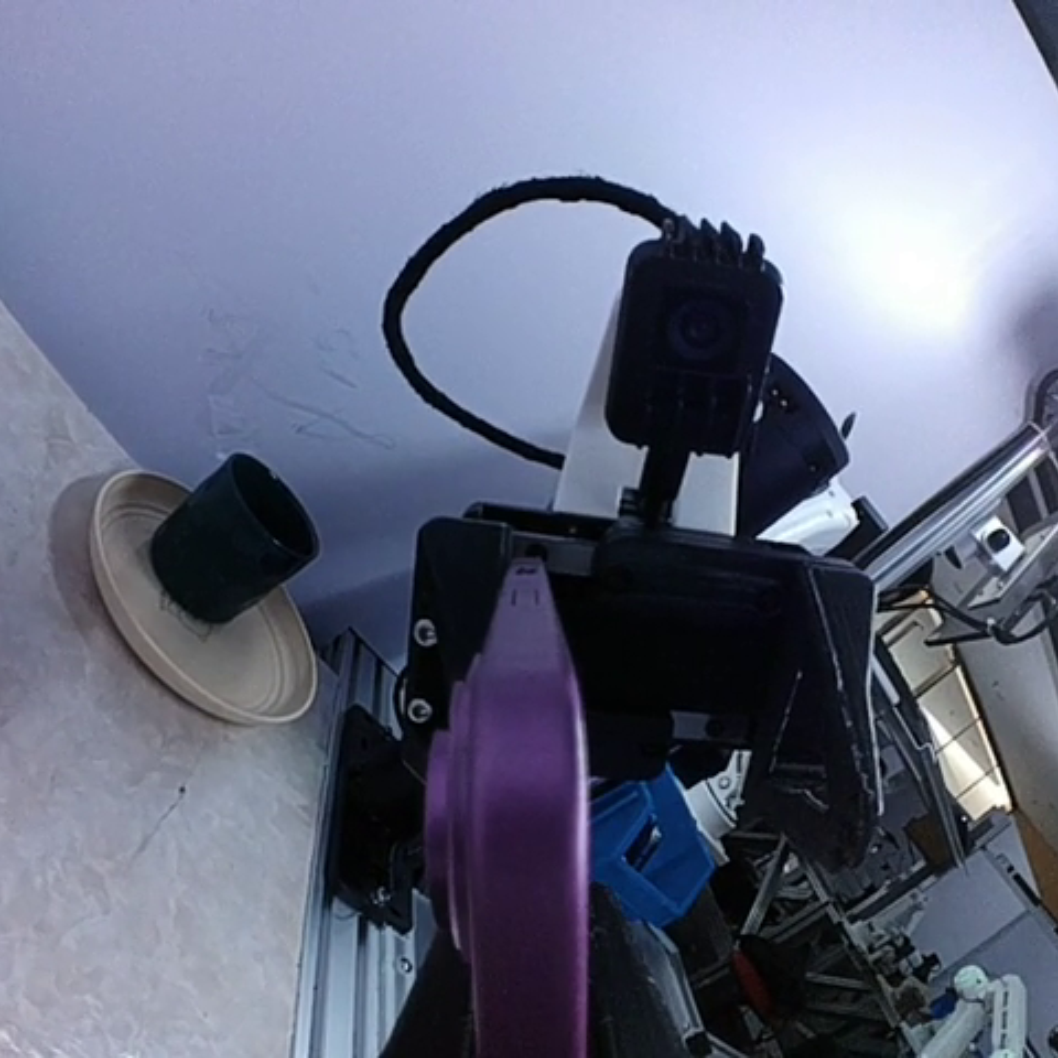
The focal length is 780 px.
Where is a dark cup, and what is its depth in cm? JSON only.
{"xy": [239, 538], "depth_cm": 46.3}
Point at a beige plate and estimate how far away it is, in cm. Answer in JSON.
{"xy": [243, 671], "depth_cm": 49.9}
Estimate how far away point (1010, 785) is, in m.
4.743
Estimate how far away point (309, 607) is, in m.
0.695
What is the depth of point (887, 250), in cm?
63.6
